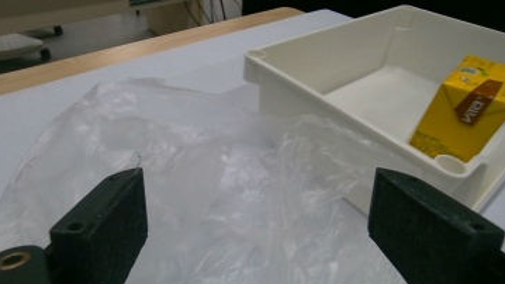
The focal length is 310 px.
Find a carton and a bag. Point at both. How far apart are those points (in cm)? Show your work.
Carton: at (466, 108), depth ≈ 18.8 cm
Bag: at (224, 211), depth ≈ 23.9 cm
Difference across the image ≈ 16.7 cm
Depth difference = 23.9 - 18.8 = 5.1 cm
Total distance = sqrt(difference across the image^2 + depth difference^2) = sqrt(16.7^2 + 5.1^2) = 17.5 cm
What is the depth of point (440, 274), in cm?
7.0
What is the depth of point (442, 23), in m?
0.380
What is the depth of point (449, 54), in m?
0.385
